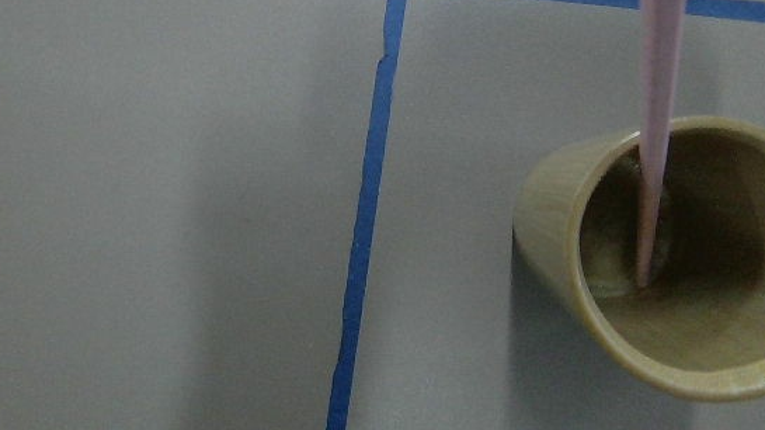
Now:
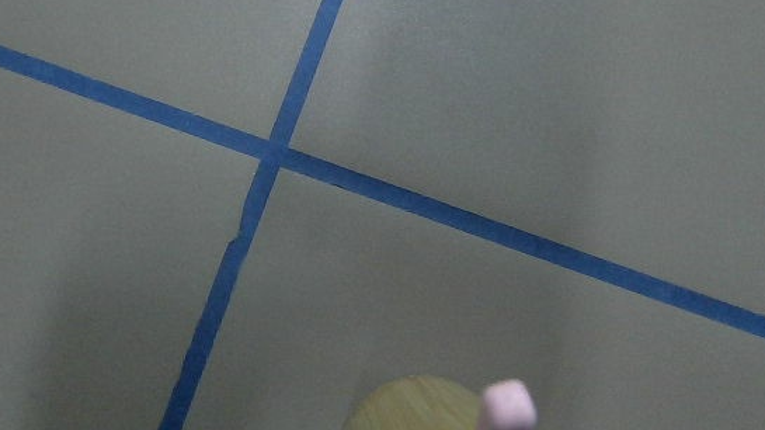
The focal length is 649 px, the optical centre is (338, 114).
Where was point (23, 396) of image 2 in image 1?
[238, 222]
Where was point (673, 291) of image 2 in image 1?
out of view
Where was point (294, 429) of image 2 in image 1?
[473, 208]
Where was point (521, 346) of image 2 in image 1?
[674, 97]
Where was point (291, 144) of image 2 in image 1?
out of view
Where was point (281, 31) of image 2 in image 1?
out of view
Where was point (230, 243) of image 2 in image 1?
[380, 63]
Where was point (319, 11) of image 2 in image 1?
out of view
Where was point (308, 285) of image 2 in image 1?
[458, 84]
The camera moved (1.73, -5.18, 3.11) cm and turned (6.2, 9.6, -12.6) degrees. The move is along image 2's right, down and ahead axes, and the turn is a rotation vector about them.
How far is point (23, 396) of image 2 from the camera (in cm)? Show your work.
In image 1: (238, 222)
Lens distortion: small
Without the rotation = (238, 222) rotated by (-6.2, -9.6, 12.6) degrees = (89, 263)
Parallax in y = 263 - 396 = -133 px
Pixels from centre = 263 - 114 = 149 px
Depth = (focal length * move down - pixels from centre * move ahead) / parallax = (649 * (-5.18) - 149 * 3.11) / (-133) = (-3361.82 - 463.39) / (-133) = -3825.21 / (-133) = 28.8 cm
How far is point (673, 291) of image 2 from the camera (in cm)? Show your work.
In image 1: out of view, so can't triangulate
Depth by eye: about 31.4 cm
